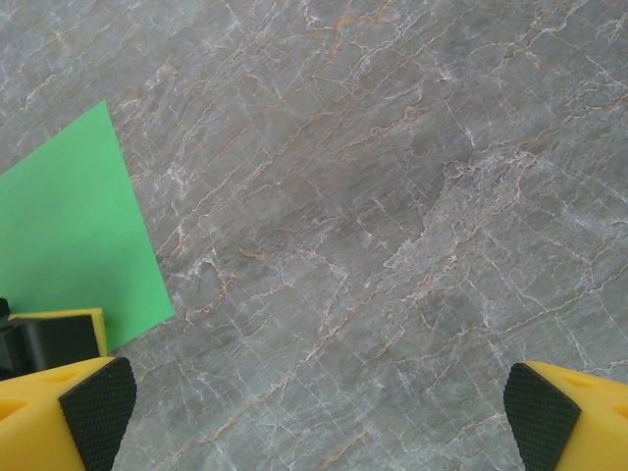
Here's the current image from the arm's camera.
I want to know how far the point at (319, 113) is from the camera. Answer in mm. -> 244 millimeters
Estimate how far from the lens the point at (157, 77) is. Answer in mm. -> 295 millimeters
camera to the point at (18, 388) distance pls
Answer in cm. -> 7.3 centimeters
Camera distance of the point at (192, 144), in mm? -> 271 millimeters
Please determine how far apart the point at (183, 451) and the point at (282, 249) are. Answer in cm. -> 13.3 centimeters
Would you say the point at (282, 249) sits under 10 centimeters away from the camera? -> nope
